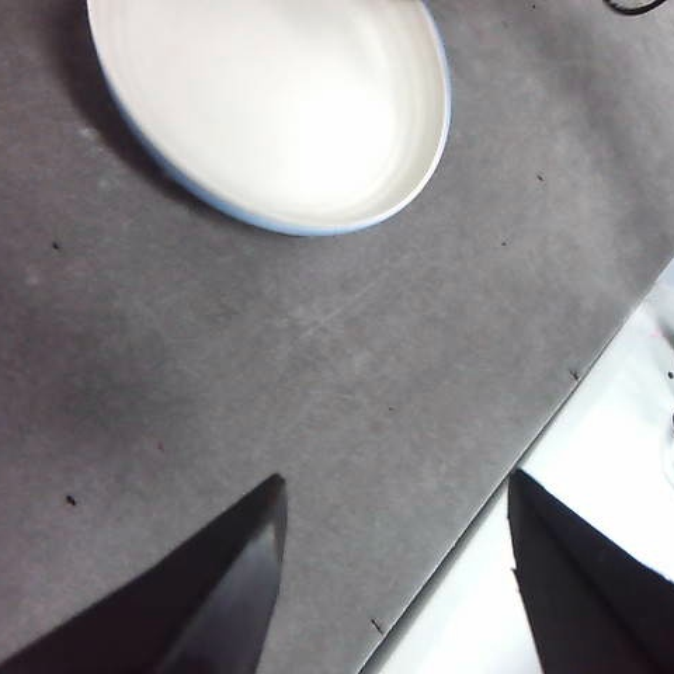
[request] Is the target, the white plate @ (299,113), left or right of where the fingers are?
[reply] Left.
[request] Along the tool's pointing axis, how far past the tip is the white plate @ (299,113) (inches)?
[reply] 12.7 inches.
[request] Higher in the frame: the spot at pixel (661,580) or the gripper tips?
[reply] The gripper tips.
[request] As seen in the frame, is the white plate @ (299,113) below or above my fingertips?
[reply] Above.
